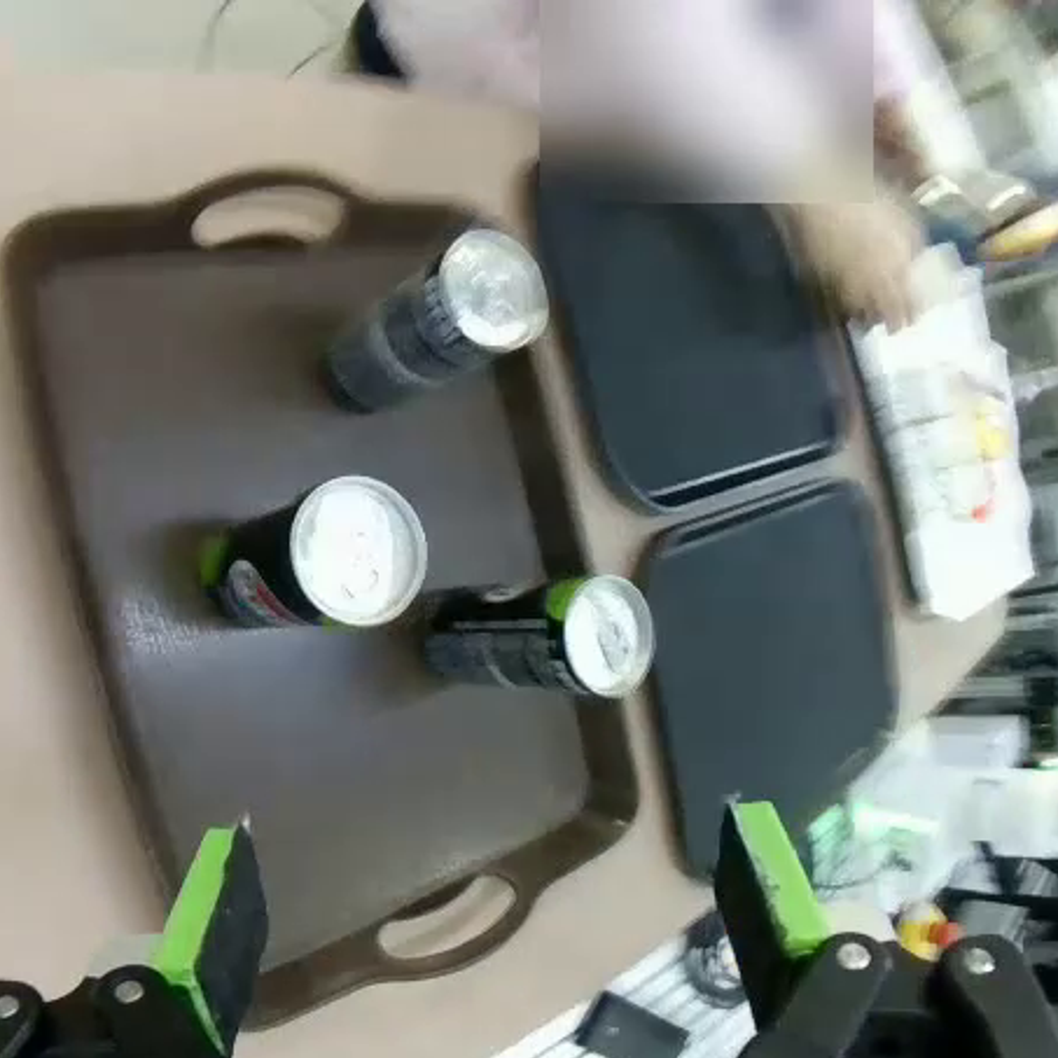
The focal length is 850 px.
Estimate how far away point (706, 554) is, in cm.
57.9
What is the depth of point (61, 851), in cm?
33.9
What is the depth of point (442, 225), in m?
0.465
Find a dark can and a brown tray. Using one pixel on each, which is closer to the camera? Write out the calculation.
Dark can: pixel (475, 309), depth ≈ 33.2 cm
Brown tray: pixel (391, 788), depth ≈ 42.8 cm
Depths: 33.2 < 42.8
Closer to the camera: dark can
